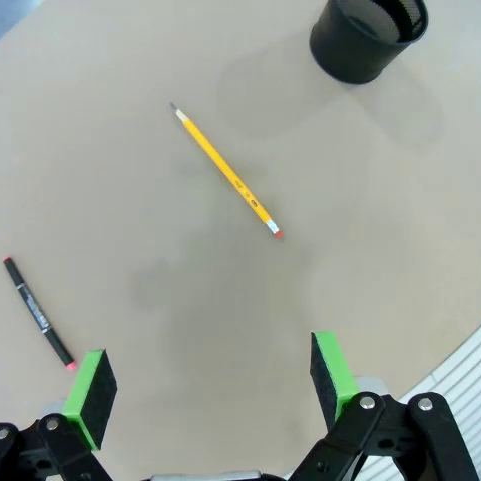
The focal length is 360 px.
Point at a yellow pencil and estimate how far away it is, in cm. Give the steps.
Position in the image: (188, 124)
Edge pixels: (170, 102), (281, 237)
Apparent span = sqrt((281 - 170)**2 + (237 - 102)**2) = 175 px
True span ~ 16.6 cm
Distance from the camera = focal length * true span / apparent span = 360 * 16.6 / 175 = 34.1 cm
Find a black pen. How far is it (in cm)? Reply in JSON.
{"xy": [37, 313], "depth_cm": 34.8}
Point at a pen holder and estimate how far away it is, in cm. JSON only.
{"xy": [358, 35], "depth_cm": 23.2}
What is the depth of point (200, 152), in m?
0.333
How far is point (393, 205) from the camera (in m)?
0.326
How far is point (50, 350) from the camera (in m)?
0.358
